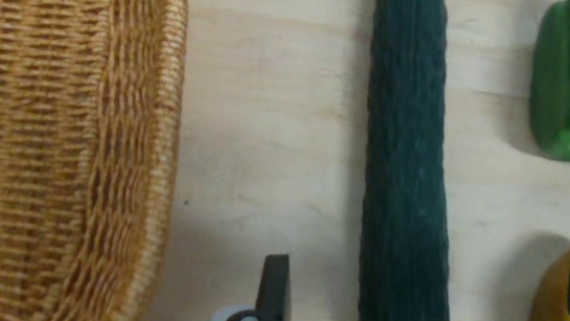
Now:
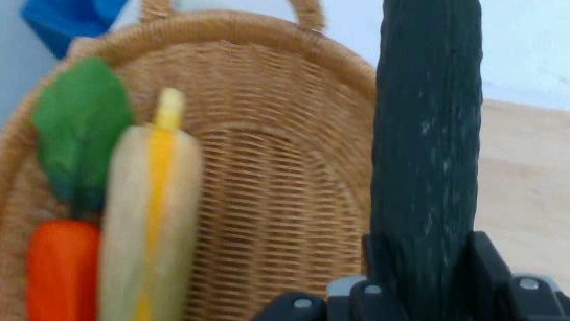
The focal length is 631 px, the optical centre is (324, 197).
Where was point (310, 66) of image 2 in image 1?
out of view
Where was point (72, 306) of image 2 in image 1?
out of view
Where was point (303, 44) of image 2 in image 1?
out of view
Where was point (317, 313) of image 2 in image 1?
on the gripper
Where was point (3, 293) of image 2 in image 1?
out of view
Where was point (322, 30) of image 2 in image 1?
out of view
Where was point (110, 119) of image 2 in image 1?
out of view
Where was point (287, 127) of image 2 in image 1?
out of view
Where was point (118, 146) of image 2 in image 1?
out of view
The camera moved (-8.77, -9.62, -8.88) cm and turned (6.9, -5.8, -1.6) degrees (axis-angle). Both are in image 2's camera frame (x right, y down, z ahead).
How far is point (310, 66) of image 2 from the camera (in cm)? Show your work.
Match in image 1: out of view, so can't triangulate
Estimated depth ≈ 40.8 cm
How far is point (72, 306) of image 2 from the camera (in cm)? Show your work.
Match in image 1: out of view, so can't triangulate
Estimated depth ≈ 37.2 cm
